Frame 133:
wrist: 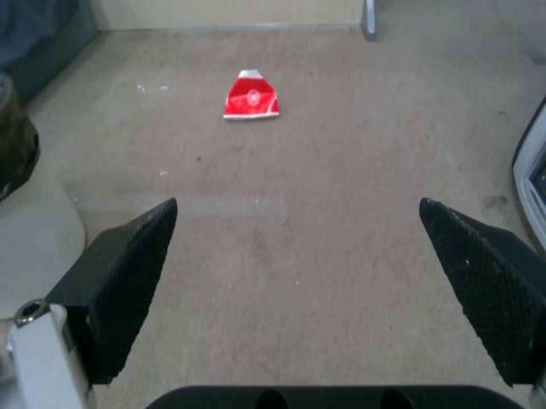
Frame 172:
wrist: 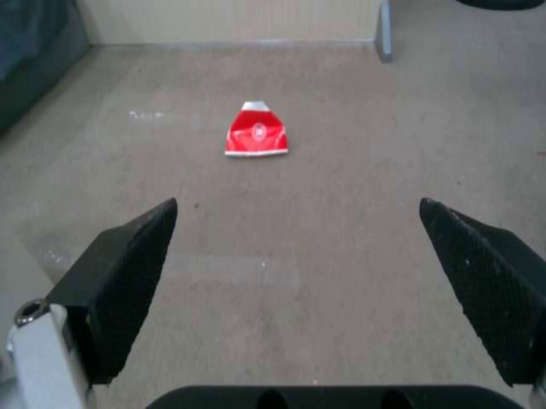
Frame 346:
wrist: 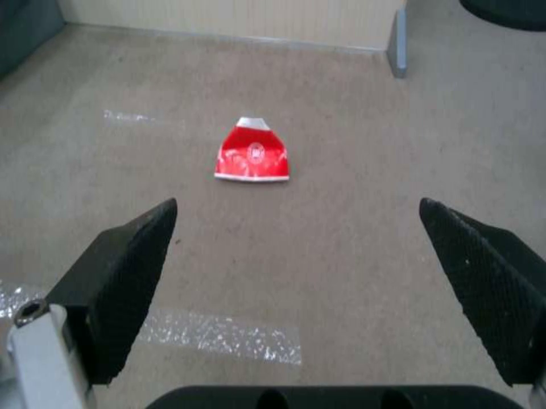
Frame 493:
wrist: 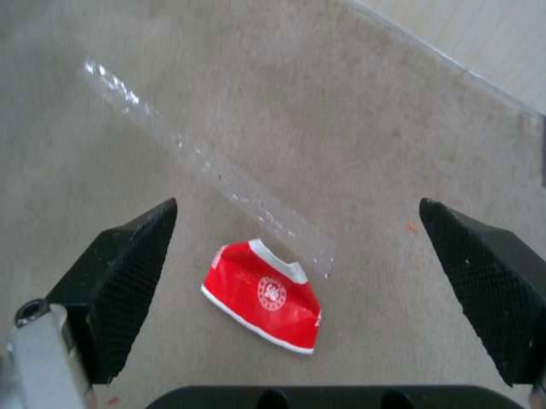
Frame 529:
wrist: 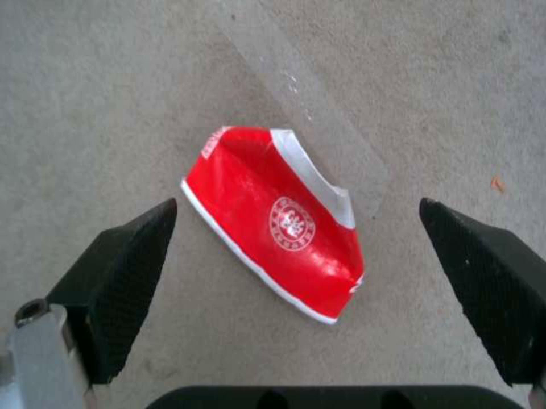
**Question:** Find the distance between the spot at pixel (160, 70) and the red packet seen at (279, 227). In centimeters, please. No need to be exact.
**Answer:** Measured point to point, the spot at pixel (160, 70) and the red packet seen at (279, 227) are 17cm apart.

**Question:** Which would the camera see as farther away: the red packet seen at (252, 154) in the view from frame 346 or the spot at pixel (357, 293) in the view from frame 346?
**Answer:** Of the red packet seen at (252, 154) in the view from frame 346 and the spot at pixel (357, 293) in the view from frame 346, the one farther from the camera is the red packet seen at (252, 154) in the view from frame 346.

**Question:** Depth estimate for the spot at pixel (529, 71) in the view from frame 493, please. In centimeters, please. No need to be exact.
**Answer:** From the lens, the spot at pixel (529, 71) in the view from frame 493 is about 54cm away.

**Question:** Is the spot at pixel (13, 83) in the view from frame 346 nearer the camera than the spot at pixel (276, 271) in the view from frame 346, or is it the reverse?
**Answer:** For the spot at pixel (13, 83) in the view from frame 346 versus the spot at pixel (276, 271) in the view from frame 346, closer to the camera is the spot at pixel (276, 271) in the view from frame 346.

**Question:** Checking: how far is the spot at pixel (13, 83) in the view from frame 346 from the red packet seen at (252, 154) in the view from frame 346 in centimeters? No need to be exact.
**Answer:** As the crow flies, the spot at pixel (13, 83) in the view from frame 346 to the red packet seen at (252, 154) in the view from frame 346 is 79cm.

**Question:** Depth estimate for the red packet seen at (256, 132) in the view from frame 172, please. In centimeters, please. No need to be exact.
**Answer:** The estimated depth of the red packet seen at (256, 132) in the view from frame 172 from the camera is 73cm.

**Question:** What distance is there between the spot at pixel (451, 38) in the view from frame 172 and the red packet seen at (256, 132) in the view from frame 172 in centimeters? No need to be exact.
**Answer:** A string stretched from the spot at pixel (451, 38) in the view from frame 172 to the red packet seen at (256, 132) in the view from frame 172 would measure 87cm.

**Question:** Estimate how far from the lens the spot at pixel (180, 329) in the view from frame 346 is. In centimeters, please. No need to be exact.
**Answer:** From the look of it, the spot at pixel (180, 329) in the view from frame 346 is 42cm from the camera.

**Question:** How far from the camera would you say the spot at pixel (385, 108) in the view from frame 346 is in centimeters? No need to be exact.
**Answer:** Seen from the camera, the spot at pixel (385, 108) in the view from frame 346 lies at a depth of 77cm.

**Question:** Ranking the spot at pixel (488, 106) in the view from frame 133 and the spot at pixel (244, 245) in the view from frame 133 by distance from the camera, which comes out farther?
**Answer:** From the camera's viewpoint, the farther of the spot at pixel (488, 106) in the view from frame 133 and the spot at pixel (244, 245) in the view from frame 133 is the spot at pixel (488, 106) in the view from frame 133.

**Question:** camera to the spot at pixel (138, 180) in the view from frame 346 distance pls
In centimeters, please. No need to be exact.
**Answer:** The depth of the spot at pixel (138, 180) in the view from frame 346 is 60cm.

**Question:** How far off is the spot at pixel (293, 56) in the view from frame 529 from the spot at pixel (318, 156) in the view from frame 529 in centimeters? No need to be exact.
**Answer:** The actual distance between the spot at pixel (318, 156) in the view from frame 529 and the spot at pixel (293, 56) in the view from frame 529 is close to 9cm.

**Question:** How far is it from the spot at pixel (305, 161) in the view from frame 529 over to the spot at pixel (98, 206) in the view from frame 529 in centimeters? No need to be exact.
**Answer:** Measured in 3D, the distance from the spot at pixel (305, 161) in the view from frame 529 to the spot at pixel (98, 206) in the view from frame 529 is 19cm.

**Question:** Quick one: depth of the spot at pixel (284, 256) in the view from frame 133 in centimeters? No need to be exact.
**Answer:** The spot at pixel (284, 256) in the view from frame 133 sits 53cm from the camera.

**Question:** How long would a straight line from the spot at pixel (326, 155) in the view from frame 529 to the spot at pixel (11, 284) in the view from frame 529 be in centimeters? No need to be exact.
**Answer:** Taking depth into account, the spot at pixel (326, 155) in the view from frame 529 and the spot at pixel (11, 284) in the view from frame 529 are 30cm apart.

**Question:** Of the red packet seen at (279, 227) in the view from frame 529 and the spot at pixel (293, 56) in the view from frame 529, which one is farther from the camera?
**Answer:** Seen from the camera, of the spot at pixel (293, 56) in the view from frame 529 and the red packet seen at (279, 227) in the view from frame 529 the further one is the spot at pixel (293, 56) in the view from frame 529.

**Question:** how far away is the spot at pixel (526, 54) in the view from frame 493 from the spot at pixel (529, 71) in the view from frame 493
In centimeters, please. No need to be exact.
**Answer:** Taking depth into account, the spot at pixel (529, 71) in the view from frame 493 and the spot at pixel (526, 54) in the view from frame 493 are 3cm apart.

